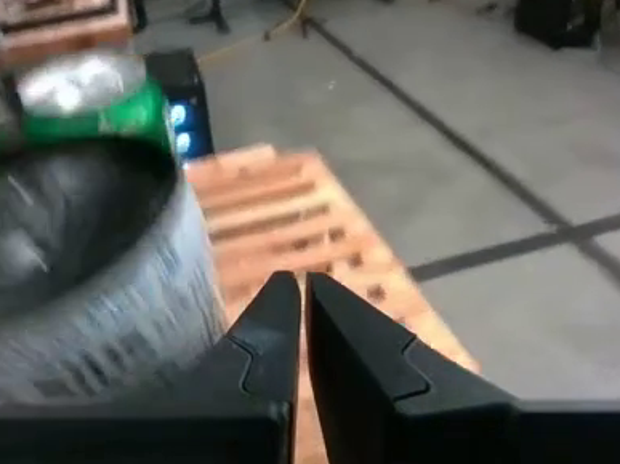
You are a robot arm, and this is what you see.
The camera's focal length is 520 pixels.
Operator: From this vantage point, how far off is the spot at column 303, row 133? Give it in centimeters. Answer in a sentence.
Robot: From the lens, the spot at column 303, row 133 is about 252.3 centimeters away.
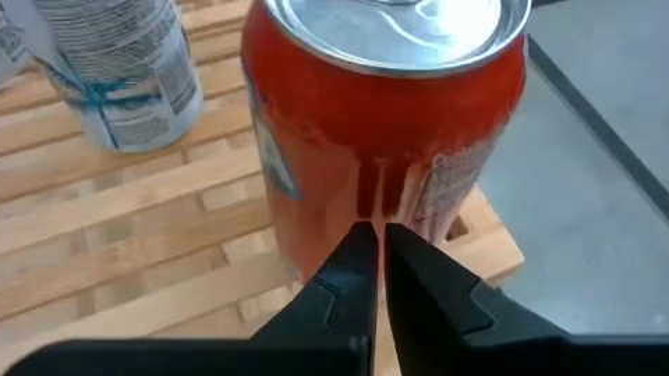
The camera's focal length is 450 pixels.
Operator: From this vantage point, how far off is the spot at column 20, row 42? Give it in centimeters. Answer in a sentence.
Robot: From the lens, the spot at column 20, row 42 is about 22.3 centimeters away.
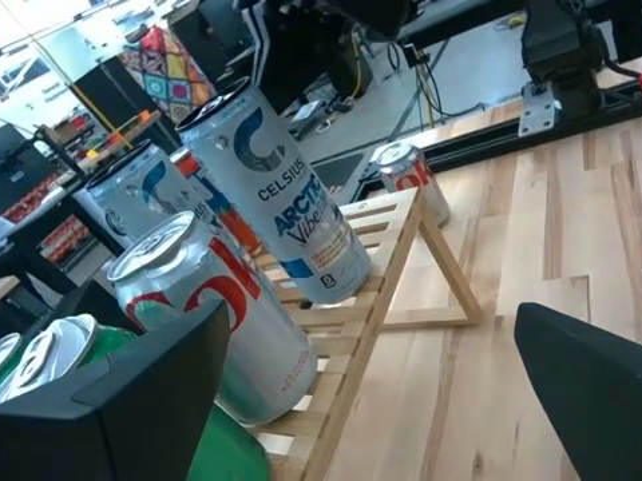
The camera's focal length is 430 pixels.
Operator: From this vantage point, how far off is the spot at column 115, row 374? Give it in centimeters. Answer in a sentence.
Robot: From the lens, the spot at column 115, row 374 is about 6.7 centimeters away.
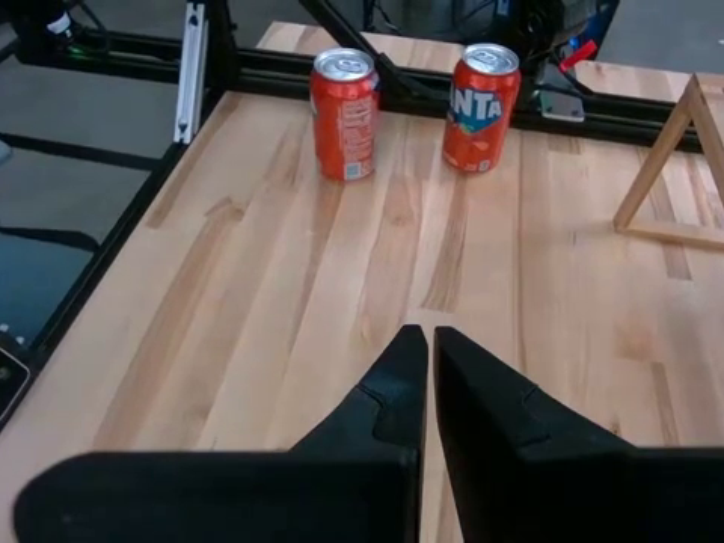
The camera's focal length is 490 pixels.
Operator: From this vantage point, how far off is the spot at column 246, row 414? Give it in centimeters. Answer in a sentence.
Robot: From the lens, the spot at column 246, row 414 is about 37.4 centimeters away.
